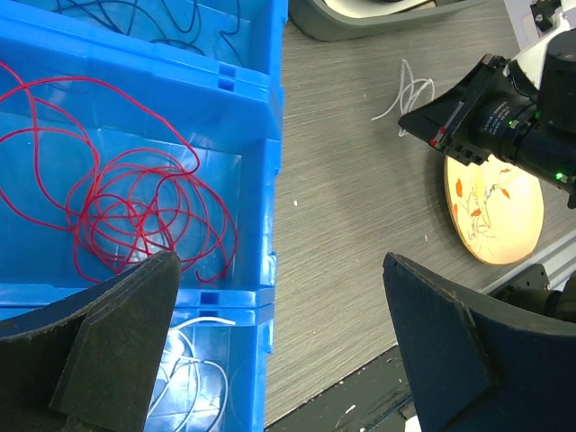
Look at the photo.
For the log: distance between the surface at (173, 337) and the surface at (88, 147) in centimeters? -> 17.6 centimeters
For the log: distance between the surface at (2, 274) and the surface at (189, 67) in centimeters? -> 20.3 centimeters
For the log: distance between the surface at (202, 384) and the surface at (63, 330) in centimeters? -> 26.4 centimeters
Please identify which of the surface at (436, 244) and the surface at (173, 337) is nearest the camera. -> The surface at (173, 337)
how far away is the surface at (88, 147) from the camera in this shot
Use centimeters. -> 29.3 centimeters
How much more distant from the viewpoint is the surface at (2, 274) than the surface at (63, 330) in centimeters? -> 18.4 centimeters
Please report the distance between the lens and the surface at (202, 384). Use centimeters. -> 30.5 centimeters
